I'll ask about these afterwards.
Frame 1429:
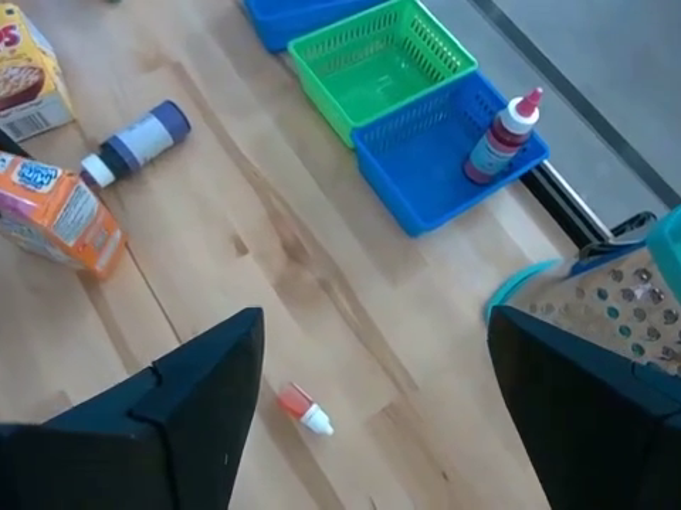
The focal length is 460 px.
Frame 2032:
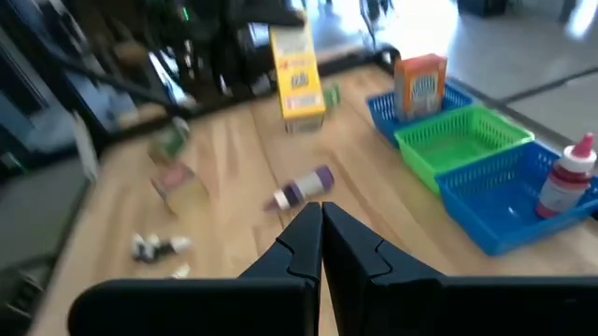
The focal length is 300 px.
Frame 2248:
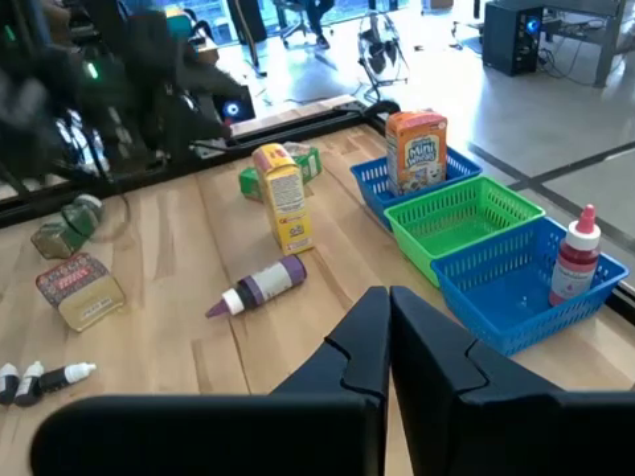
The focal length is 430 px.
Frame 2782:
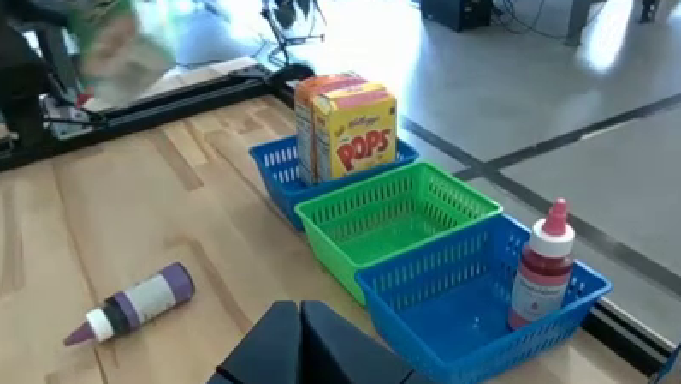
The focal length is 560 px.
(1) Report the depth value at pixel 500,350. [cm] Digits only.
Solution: 38.8
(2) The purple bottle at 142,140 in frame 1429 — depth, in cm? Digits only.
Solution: 40.0
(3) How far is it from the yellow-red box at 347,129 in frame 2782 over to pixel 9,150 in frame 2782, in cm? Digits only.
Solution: 49.7
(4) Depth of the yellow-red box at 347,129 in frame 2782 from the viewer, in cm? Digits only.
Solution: 54.5
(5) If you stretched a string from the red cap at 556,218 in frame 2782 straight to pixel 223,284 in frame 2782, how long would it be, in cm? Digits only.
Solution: 28.7
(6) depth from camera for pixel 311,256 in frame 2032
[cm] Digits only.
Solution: 6.8
